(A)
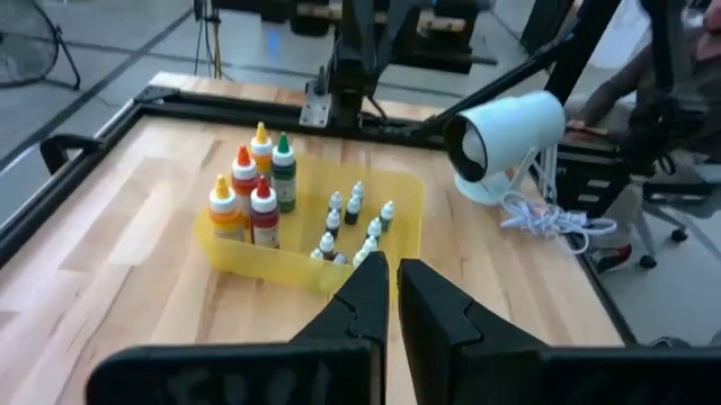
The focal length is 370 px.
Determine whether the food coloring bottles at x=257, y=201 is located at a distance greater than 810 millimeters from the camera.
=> no
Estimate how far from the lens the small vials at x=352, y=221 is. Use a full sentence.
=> From where the picture was taken, the small vials at x=352, y=221 are about 518 millimeters away.
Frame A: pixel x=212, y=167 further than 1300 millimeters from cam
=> no
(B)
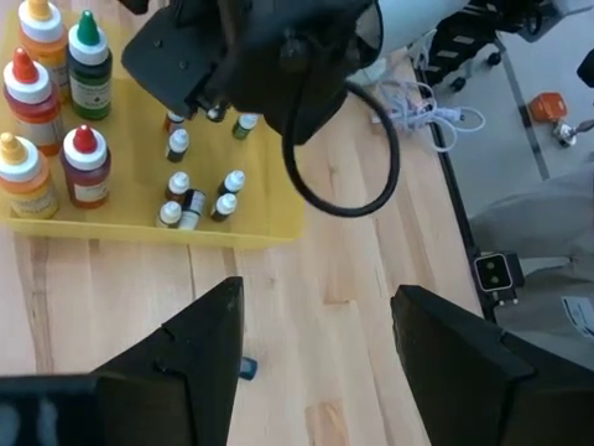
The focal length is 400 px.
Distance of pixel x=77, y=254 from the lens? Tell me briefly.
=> The camera is separated from pixel x=77, y=254 by 340 millimeters.
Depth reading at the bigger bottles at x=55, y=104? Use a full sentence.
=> From where the picture was taken, the bigger bottles at x=55, y=104 are about 296 millimeters away.
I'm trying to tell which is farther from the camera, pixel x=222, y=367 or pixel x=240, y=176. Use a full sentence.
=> Checking pixel x=222, y=367 against pixel x=240, y=176, the farther from the camera turns out to be pixel x=240, y=176.
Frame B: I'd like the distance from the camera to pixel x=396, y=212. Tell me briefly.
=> Pixel x=396, y=212 is at a depth of 508 millimeters.
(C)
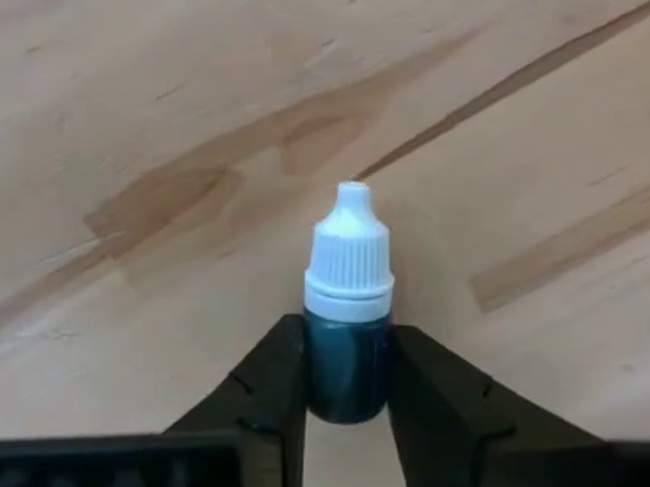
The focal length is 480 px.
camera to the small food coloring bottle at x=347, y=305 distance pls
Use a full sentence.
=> The z-distance from the camera to the small food coloring bottle at x=347, y=305 is 92 millimeters.
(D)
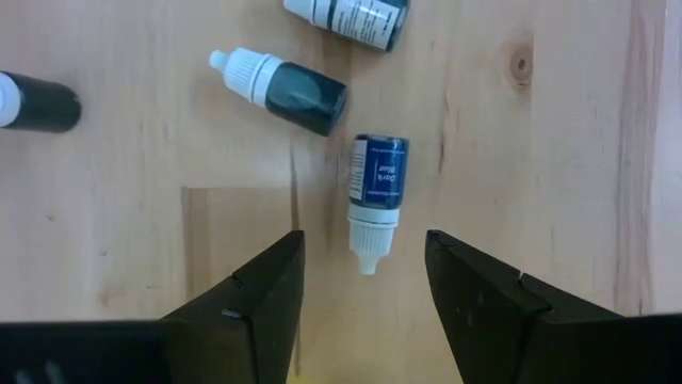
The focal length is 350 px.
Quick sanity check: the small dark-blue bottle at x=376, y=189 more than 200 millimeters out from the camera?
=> no
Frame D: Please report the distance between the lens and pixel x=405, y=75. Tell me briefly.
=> Looking through the camera, pixel x=405, y=75 is about 126 millimeters away.
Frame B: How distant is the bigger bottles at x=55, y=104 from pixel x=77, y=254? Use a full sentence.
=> The estimated distance from the bigger bottles at x=55, y=104 to pixel x=77, y=254 is 125 millimeters.
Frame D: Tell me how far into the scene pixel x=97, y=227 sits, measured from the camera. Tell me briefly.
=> The camera depth at pixel x=97, y=227 is 138 millimeters.
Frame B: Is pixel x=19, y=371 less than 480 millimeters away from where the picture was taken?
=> yes
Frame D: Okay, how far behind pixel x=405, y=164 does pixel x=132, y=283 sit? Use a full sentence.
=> Pixel x=132, y=283 is farther from the camera than pixel x=405, y=164 by 25 millimeters.
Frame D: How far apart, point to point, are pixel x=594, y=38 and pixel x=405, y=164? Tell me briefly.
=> Pixel x=594, y=38 and pixel x=405, y=164 are 82 millimeters apart.
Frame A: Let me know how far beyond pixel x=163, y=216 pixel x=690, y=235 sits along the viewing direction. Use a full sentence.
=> The additional distance from the camera to pixel x=690, y=235, beyond pixel x=163, y=216, is 1534 millimeters.
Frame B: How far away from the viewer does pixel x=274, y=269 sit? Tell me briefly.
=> Pixel x=274, y=269 appears at a camera distance of 415 millimeters.
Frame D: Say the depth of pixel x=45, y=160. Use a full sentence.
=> Relative to the camera, pixel x=45, y=160 sits at a depth of 137 millimeters.
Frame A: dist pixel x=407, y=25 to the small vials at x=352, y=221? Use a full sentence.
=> The vector from pixel x=407, y=25 to the small vials at x=352, y=221 has a length of 262 millimeters.
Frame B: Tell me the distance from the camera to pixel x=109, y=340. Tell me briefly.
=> Pixel x=109, y=340 has a depth from the camera of 333 millimeters.
